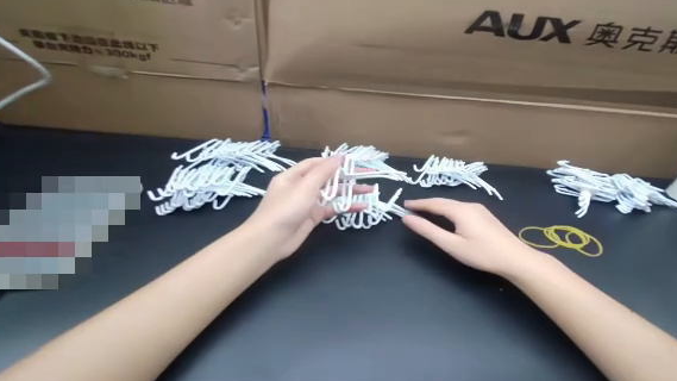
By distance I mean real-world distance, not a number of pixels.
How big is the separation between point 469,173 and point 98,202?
0.424 metres

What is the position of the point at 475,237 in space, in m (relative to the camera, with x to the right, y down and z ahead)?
(0.124, 0.055, 0.324)

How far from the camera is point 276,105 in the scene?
526mm

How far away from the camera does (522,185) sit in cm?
49.1

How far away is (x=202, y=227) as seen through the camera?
1.502 feet

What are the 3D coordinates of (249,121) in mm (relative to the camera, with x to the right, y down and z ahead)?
(-121, -129, 547)

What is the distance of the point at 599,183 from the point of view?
469mm

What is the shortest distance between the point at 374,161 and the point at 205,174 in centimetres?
20.0

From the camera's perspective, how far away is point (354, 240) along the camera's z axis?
38.7 cm

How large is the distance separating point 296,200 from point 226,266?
0.080m

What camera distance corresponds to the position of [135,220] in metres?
0.443

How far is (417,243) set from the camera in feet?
1.229

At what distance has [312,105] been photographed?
1.704 ft

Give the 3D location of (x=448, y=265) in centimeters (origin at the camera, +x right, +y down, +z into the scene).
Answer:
(10.5, 9.3, 34.8)

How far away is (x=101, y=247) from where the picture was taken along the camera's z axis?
431 mm
